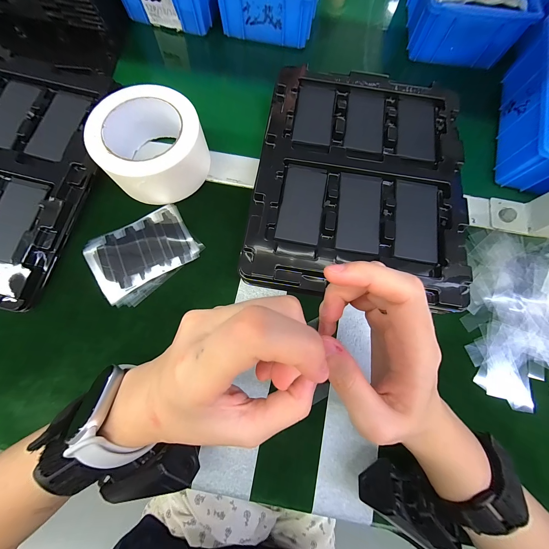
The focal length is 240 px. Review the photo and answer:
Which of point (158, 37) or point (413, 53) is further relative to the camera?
point (158, 37)

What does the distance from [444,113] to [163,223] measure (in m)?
0.357

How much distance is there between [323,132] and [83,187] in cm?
28.7

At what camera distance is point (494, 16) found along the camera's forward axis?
29.7 centimetres

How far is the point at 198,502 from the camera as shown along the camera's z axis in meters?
0.317

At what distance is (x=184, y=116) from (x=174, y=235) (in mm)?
124

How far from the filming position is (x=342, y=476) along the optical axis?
0.212 m

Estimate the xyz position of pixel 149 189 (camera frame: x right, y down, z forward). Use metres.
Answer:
(-0.133, -0.090, 0.252)

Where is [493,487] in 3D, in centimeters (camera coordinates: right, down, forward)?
(13.7, 13.2, 14.8)

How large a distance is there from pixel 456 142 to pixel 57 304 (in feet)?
1.561

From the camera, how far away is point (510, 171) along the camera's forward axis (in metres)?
0.277

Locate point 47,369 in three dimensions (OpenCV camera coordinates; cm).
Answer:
(-22.2, 9.3, 23.3)

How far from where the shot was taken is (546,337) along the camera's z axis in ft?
0.809

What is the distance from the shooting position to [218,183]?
290 mm

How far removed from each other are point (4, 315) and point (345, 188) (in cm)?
38.2

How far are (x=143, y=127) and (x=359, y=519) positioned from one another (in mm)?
460

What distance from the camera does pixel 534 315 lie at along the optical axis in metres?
0.251

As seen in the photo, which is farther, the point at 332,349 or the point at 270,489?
the point at 270,489

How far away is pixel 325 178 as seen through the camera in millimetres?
259

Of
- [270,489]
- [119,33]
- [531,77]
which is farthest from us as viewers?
[119,33]

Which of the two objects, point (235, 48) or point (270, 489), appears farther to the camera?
point (235, 48)

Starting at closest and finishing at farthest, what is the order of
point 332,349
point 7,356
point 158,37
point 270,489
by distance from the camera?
1. point 332,349
2. point 270,489
3. point 7,356
4. point 158,37

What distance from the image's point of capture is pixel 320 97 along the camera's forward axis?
11.43 inches
